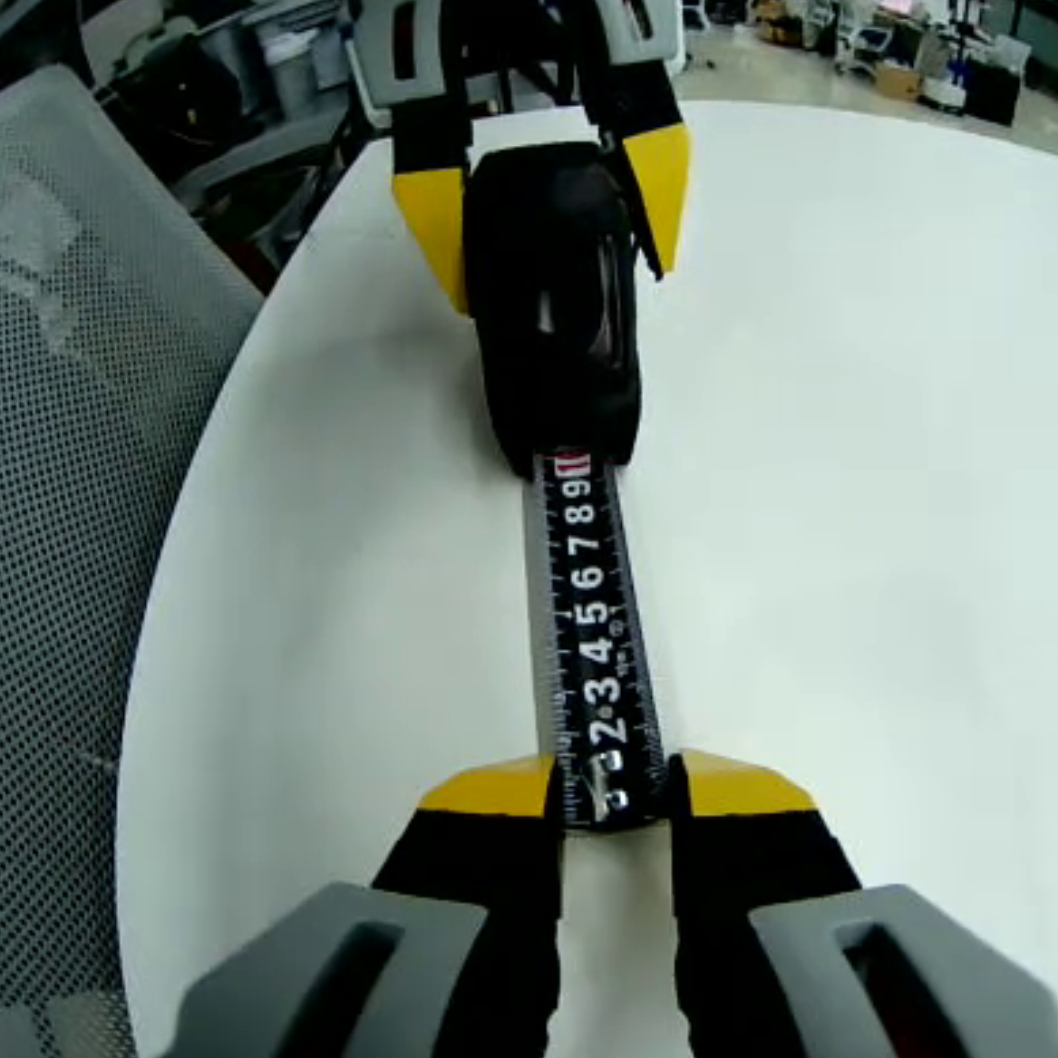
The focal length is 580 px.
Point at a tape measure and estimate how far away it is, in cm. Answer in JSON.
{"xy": [594, 648], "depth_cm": 13.2}
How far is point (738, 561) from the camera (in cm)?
16.1
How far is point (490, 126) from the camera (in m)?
0.427
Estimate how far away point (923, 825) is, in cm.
11.0
